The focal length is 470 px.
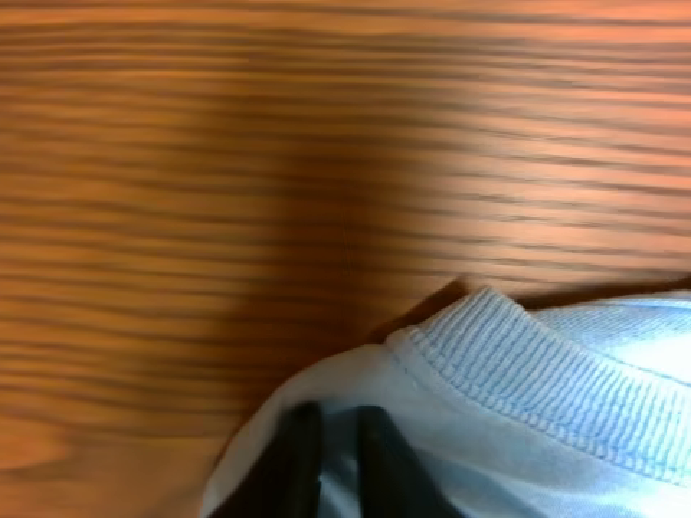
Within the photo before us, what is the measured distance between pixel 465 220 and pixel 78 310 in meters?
0.086

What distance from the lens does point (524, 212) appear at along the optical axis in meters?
0.091

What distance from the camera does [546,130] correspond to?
0.291 feet

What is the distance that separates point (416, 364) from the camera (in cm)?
9.2

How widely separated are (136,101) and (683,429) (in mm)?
125

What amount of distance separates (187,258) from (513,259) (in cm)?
6.7

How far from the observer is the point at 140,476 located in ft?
0.346

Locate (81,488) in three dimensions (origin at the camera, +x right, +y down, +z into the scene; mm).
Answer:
(-62, 54, 108)

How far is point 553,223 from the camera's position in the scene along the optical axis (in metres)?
0.090

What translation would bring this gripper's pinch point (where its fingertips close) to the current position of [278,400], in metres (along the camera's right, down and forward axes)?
(-0.012, -0.004, 0.003)

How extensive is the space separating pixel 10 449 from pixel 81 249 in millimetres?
52

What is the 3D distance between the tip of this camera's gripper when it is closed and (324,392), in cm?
0.7

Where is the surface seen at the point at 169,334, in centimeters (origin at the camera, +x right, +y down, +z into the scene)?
(-3.8, 1.6, 10.1)

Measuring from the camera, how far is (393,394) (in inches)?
3.66

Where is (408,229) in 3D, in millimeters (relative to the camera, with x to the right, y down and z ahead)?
(12, -6, 93)

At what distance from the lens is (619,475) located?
88mm

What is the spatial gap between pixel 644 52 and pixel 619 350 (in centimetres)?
5.5

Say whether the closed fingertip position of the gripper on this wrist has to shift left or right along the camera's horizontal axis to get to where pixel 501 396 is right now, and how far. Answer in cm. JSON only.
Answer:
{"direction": "right", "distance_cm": 3.2}

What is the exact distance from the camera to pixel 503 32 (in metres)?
0.088

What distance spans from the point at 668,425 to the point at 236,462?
86 millimetres

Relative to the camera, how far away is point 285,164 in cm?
9.5
